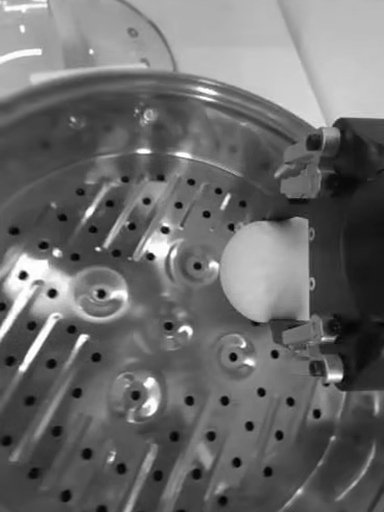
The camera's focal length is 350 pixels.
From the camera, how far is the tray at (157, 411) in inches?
Roughly 8.6in.
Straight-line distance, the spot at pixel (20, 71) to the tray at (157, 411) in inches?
roughly 17.8in
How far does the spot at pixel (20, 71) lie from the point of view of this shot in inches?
The depth is 17.9in.
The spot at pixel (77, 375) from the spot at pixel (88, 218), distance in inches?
Around 4.3in, point to point.
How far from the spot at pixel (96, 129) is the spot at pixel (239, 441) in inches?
Approximately 9.1in.
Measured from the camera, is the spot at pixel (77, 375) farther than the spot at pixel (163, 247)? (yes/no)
no
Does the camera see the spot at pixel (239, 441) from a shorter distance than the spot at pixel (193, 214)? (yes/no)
yes
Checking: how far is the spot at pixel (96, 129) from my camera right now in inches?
It's about 9.6in away.
